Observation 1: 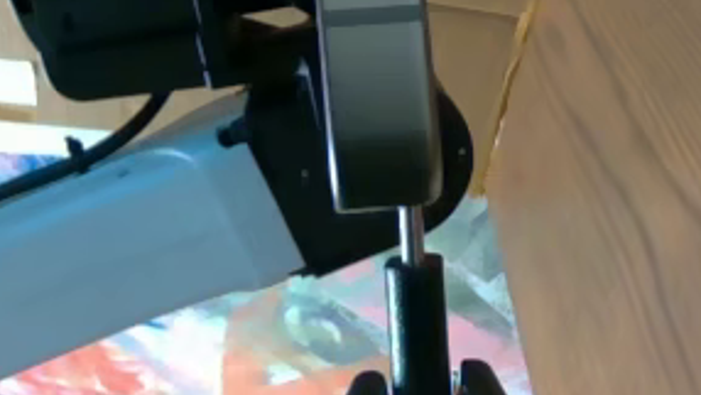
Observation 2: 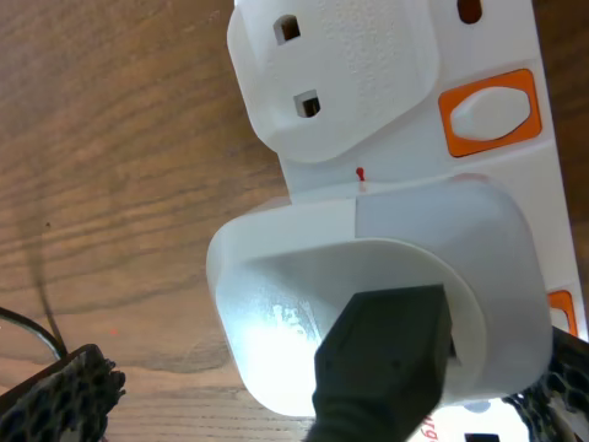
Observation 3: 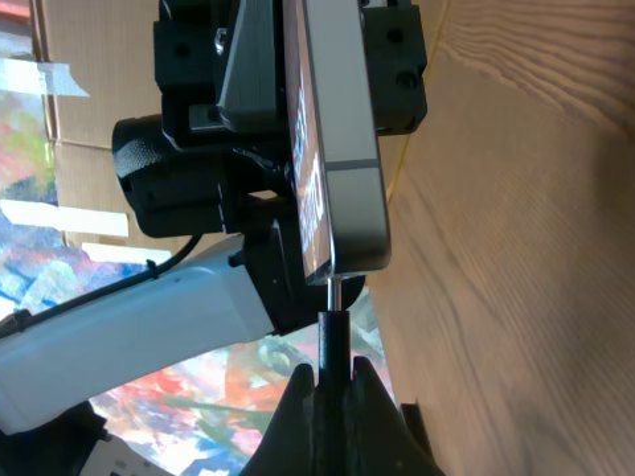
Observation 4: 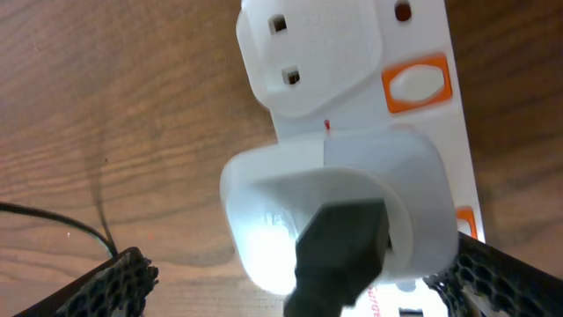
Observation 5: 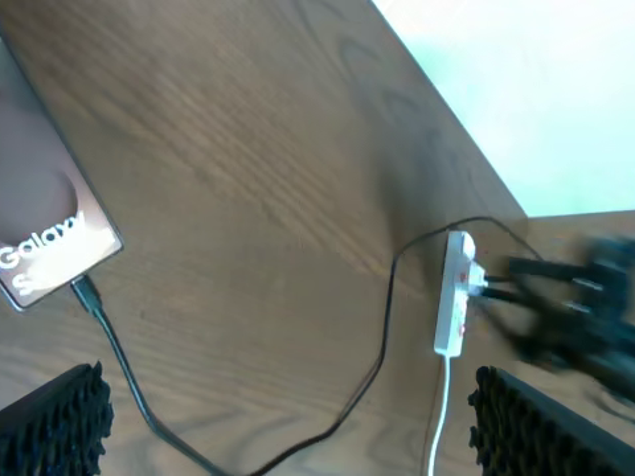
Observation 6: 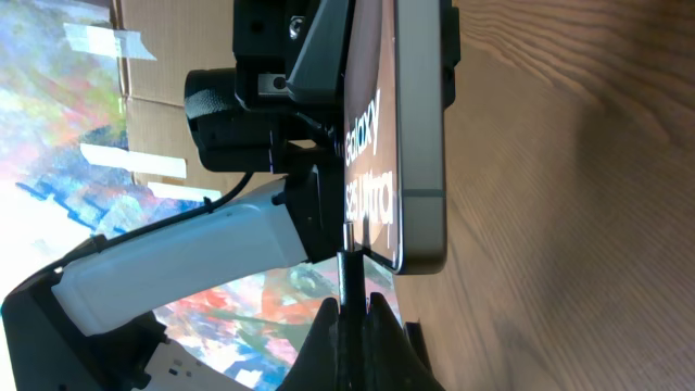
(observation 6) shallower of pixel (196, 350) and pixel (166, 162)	Pixel (166, 162).
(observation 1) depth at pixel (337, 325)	103.2 cm.
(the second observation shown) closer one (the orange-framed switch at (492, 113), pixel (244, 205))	The orange-framed switch at (492, 113).
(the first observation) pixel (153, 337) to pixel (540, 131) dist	60.6 cm.
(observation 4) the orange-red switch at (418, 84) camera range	9.2 cm.
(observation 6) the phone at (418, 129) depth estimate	6.2 cm.
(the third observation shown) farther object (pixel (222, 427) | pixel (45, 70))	Pixel (222, 427).
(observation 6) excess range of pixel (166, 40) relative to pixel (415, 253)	61.1 cm.
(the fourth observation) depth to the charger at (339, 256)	4.8 cm.
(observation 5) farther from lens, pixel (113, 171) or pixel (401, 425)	Pixel (401, 425).
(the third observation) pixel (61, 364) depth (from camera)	26.0 cm.
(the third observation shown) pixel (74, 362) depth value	26.1 cm.
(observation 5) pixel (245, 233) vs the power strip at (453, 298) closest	Pixel (245, 233).
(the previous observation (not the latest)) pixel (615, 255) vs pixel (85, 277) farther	Pixel (615, 255).
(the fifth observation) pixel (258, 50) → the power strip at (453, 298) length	48.7 cm.
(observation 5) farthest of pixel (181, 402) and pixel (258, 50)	Pixel (258, 50).
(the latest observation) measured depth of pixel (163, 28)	66.4 cm.
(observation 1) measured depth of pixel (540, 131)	69.8 cm.
